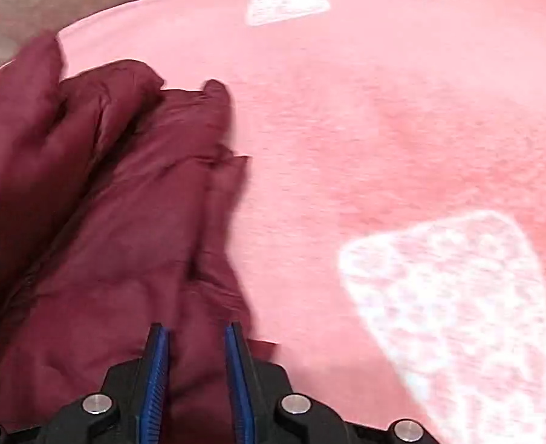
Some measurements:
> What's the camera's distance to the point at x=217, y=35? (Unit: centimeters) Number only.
39.0
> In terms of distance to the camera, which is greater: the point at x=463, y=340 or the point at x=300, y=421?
point at x=463, y=340
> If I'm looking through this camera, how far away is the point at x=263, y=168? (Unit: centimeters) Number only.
23.1
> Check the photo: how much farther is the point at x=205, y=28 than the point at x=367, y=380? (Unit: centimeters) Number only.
26.7
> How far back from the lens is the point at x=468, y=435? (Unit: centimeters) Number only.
11.7
